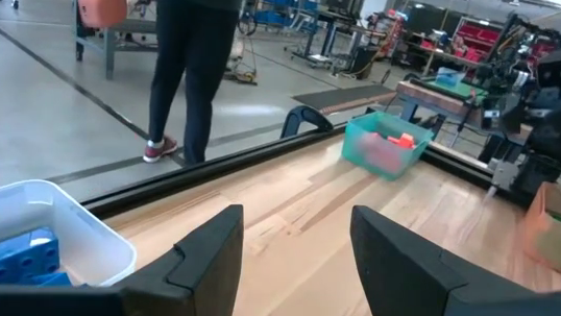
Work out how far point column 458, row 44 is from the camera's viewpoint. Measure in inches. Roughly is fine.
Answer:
177 in.
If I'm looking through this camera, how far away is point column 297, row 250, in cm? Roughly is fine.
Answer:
37 cm.
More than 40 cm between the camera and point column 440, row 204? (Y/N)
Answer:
Y.
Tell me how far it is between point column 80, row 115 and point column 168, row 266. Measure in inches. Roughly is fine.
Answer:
114 in.
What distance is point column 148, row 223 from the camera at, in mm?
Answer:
347 mm.
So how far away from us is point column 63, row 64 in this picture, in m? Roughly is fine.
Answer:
3.39 m.
